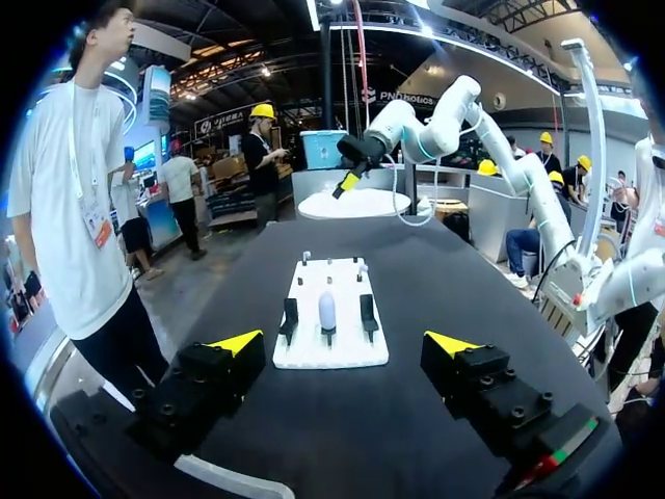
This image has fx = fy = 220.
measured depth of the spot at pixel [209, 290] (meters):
1.644
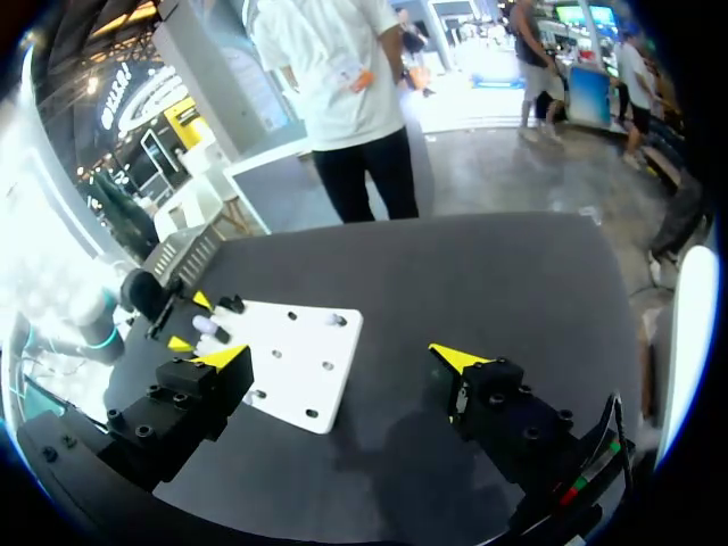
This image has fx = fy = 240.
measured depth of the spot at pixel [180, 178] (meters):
4.237
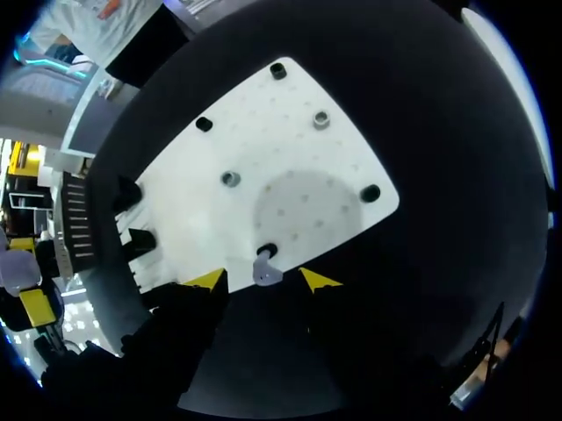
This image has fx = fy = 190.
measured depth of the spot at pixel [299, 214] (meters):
0.125
